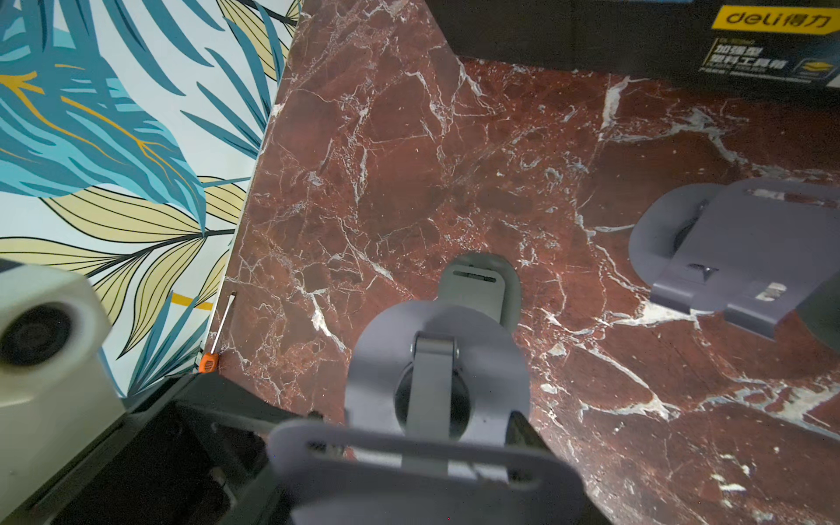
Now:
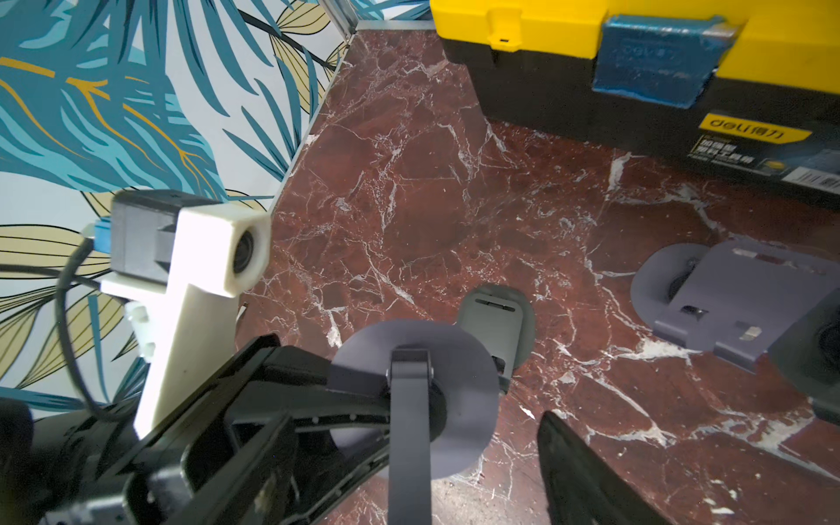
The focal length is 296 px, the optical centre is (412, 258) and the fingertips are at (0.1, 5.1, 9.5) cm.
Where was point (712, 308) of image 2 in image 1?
[722, 265]
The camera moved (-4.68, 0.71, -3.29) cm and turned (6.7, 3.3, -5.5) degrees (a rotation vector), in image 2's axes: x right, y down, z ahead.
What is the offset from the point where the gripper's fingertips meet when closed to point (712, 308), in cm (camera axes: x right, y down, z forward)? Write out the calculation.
Same point in image 1: (722, 265)
Lens distortion: small
With the camera's turn undone = (722, 265) rotated by (-6.7, -3.3, 5.5) degrees = (689, 326)
Shift in x = 689 - 712 = -23 px
Pixels from centre = 689 - 412 = 277 px
Depth = (focal length * move right - pixels from centre * move ahead) / shift = (296 * (-4.68) - 277 * (-3.29)) / (-23) = (-1385.28 - (-911.33)) / (-23) = -473.95 / (-23) = 20.6 cm
Right of the camera ≈ 20.9 cm
Down from the camera ≈ 3.3 cm
From the fingertips = (right, down, depth) - fingertips = (20.9, 3.3, 20.6) - (0.1, 5.1, 9.5) = (20.8, -1.8, 11.1) cm
If I closed now, would that point be between the fingertips? no
